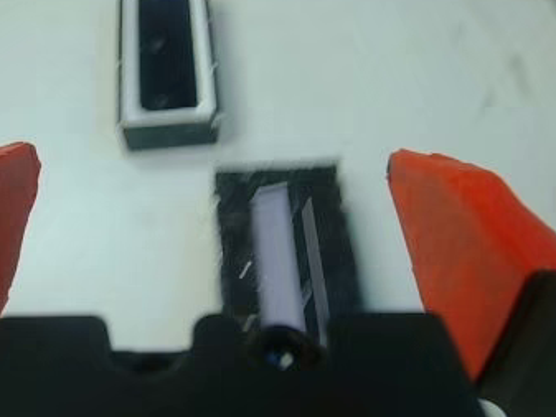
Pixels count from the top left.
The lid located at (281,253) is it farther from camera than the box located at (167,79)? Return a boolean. false
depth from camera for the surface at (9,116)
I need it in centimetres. 23.5 centimetres
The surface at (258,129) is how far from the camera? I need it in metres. 0.242 metres
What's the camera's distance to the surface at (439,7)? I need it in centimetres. 29.1 centimetres
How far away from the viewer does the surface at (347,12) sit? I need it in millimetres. 285 millimetres
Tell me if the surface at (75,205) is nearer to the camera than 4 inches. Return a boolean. false
